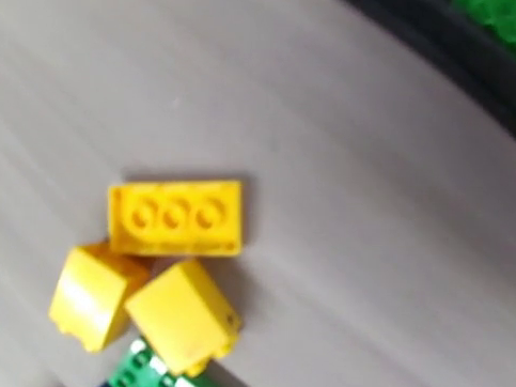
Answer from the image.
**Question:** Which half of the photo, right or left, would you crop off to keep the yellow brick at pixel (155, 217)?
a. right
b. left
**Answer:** a. right

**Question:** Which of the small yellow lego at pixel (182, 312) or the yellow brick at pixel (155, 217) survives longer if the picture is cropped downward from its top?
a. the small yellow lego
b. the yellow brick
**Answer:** a. the small yellow lego

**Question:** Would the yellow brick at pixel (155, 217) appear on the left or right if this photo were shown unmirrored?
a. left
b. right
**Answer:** a. left

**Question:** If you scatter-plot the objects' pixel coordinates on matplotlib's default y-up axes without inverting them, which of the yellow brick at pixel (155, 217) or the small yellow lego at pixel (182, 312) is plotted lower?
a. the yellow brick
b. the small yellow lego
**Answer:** a. the yellow brick

